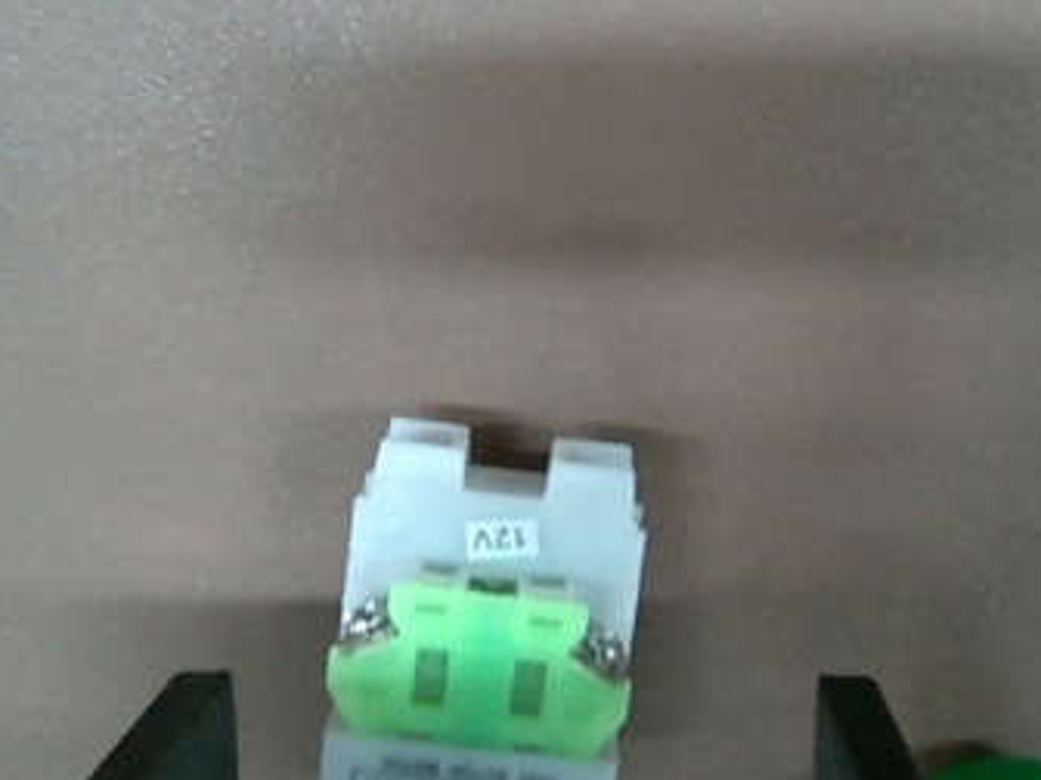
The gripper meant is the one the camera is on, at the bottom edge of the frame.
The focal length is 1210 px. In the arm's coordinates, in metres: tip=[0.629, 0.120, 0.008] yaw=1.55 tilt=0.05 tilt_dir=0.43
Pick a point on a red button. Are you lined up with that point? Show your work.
Red button: pixel (478, 744)
Spot straight below the gripper: (523, 760)
Offset right in the picture ≈ -0.004 m
Offset up in the picture ≈ 0.010 m
Picture right, in the arm's axes = (cos(yaw), sin(yaw)) = (cos(1.55), sin(1.55)) = (0.021, 1.000)
Picture up, in the arm's axes = (-sin(yaw), cos(yaw)) = (-1.000, 0.021)
Move = offset right × picture right + offset up × picture up = -0.004 × (0.021, 1.000) + 0.010 × (-1.000, 0.021) = (-0.010, -0.004) m
Target = tip + move = (0.629, 0.120) + (-0.010, -0.004) = (0.619, 0.116) m
Length of the move = √((-0.010)² + (-0.004)²) = 0.011 m
Lined up (within 0.02 m)? 0.011 < 0.02, so yes
